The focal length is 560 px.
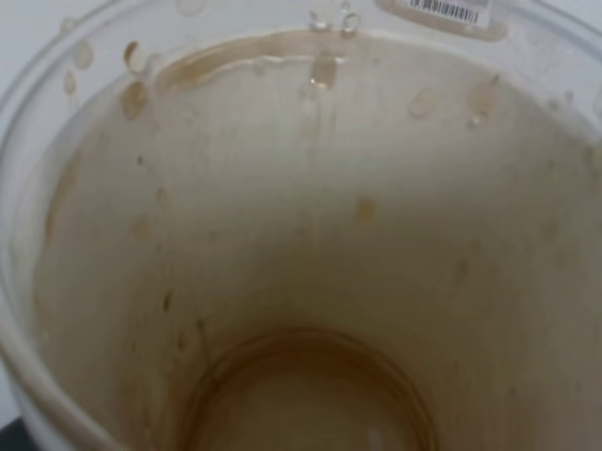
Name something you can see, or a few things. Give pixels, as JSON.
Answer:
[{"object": "cup", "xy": [301, 236]}]

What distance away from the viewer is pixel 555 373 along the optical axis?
0.101 metres
